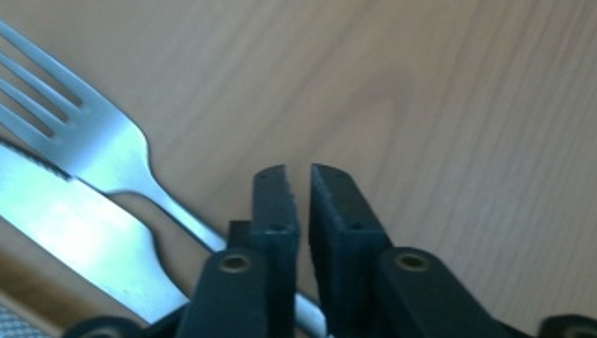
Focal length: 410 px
measured depth of the surface at x=475, y=262: 127 millimeters.
the surface at x=421, y=179 / the surface at x=475, y=262 distance: 30 millimeters.
estimated depth of the surface at x=421, y=179: 128 millimeters.
depth at the surface at x=579, y=249: 132 millimeters.
